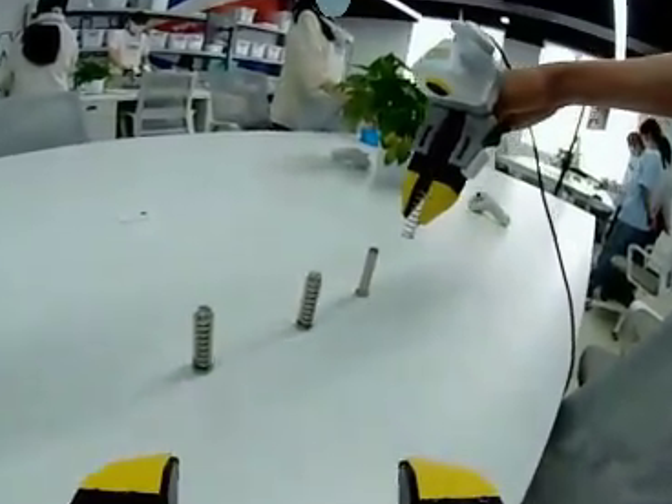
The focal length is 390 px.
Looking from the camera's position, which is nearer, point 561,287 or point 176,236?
point 176,236

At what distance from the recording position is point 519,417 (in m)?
0.31

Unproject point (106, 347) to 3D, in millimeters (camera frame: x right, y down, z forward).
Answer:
(-192, 79, 277)

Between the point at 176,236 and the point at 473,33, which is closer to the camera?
the point at 473,33

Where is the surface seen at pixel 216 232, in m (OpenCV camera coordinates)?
(-0.166, -0.028, 0.520)

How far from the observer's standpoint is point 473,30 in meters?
0.29

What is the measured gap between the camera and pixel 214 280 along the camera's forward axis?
41.0 cm

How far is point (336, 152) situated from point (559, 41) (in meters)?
5.45

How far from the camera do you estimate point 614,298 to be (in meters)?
2.62

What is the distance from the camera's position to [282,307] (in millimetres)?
391

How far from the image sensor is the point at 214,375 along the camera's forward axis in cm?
28.3

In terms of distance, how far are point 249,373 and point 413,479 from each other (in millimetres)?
228

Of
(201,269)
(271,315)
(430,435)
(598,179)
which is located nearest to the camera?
(430,435)

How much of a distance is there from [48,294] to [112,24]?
5.78m

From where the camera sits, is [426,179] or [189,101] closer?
[426,179]

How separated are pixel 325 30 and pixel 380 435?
1.78 m

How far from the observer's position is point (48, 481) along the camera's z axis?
15.6 cm

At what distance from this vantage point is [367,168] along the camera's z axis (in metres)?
1.10

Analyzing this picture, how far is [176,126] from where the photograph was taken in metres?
2.89

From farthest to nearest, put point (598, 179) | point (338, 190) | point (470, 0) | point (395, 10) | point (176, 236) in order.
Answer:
point (395, 10) > point (470, 0) > point (598, 179) > point (338, 190) > point (176, 236)

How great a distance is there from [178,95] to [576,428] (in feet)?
10.68

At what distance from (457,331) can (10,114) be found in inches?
49.41

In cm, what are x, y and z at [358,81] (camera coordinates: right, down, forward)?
(6.5, -42.9, 90.3)
